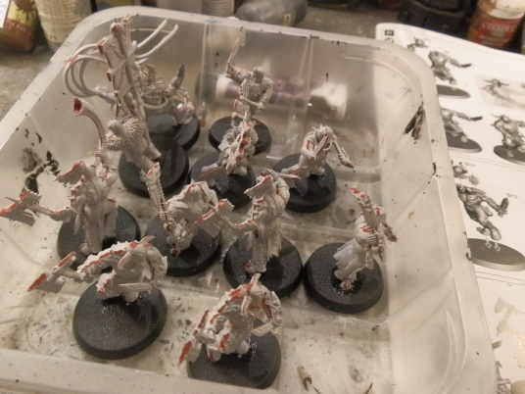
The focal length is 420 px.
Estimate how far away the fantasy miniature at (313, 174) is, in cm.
18.7
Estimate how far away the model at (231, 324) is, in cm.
13.2
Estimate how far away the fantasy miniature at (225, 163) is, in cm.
18.2
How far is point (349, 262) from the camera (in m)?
0.134
